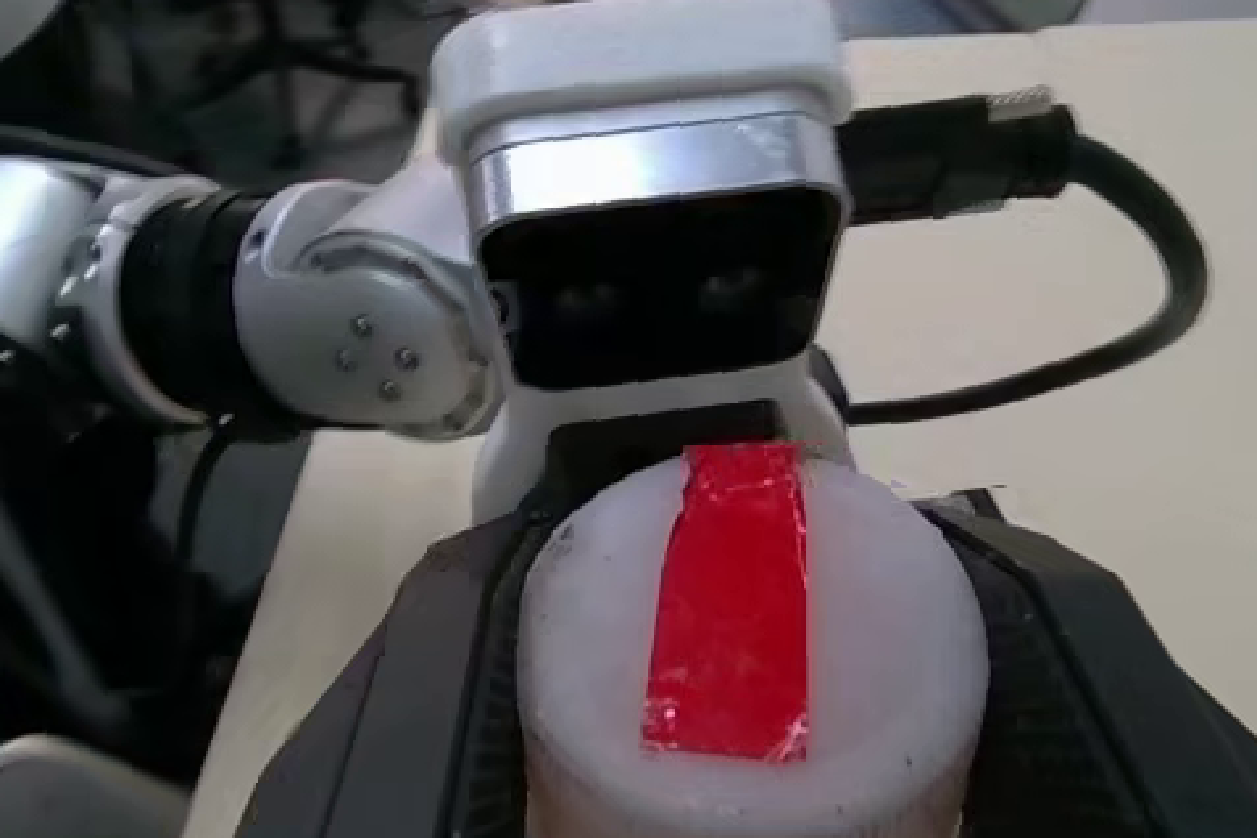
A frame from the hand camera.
(1) The red stripe label: how wide (m)? Roughly is fine.
Solution: 0.01 m
(2) Tell me the distance from the camera to the red stripe label.
A. 0.34 m
B. 0.07 m
C. 0.16 m
D. 0.73 m
Solution: B. 0.07 m
